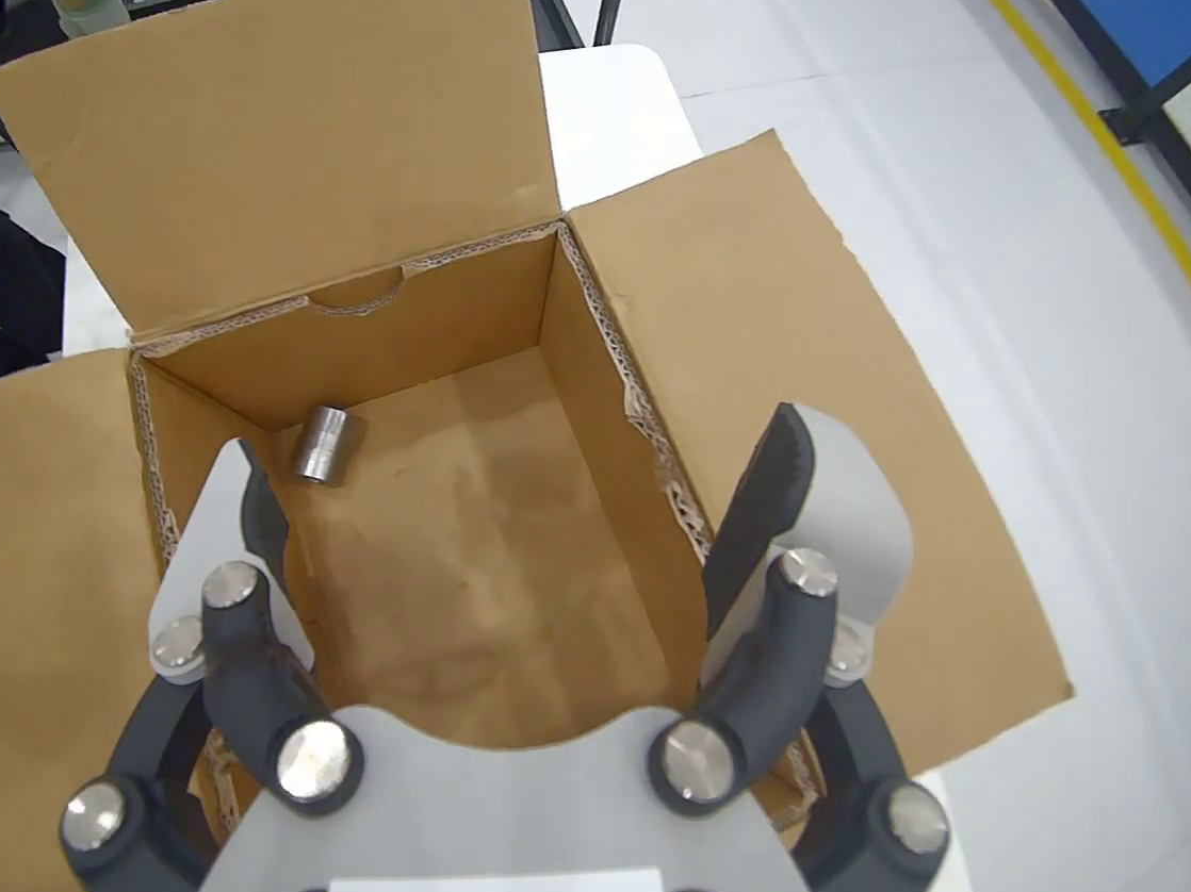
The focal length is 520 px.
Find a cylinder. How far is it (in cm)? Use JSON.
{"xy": [323, 447], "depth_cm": 35.6}
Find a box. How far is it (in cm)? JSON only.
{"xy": [266, 127], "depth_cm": 21.7}
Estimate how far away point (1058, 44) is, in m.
1.59
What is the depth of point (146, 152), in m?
0.21
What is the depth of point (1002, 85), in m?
1.51
